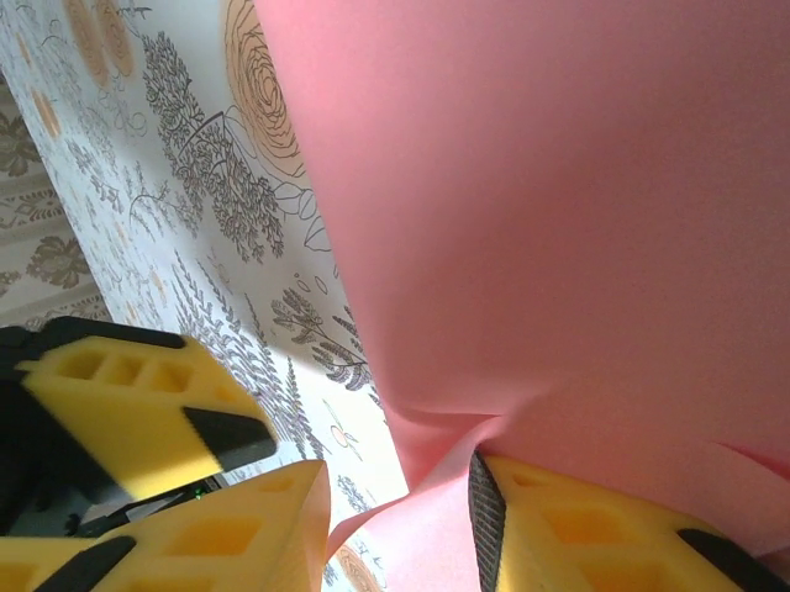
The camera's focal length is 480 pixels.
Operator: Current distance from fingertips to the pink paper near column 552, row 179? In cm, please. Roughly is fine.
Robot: 6 cm
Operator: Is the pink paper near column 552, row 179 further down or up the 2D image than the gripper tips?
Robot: up
